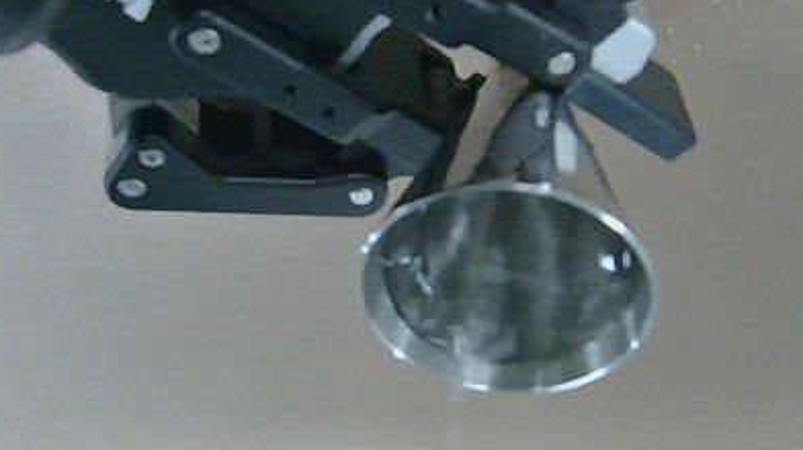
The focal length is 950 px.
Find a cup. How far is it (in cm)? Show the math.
Location: (506, 289)
Edge pixels: (418, 180), (637, 348)
Size in pixels = sqrt((637 - 418)**2 + (348 - 180)**2) = 276 px
Actual size ~ 4.4 cm
Distance from the camera = focal length * actual size / size in pixels = 950 * 4.4 / 276 = 15.1 cm
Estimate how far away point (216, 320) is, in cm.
49.8
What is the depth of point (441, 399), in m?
0.50
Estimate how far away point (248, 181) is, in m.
0.19
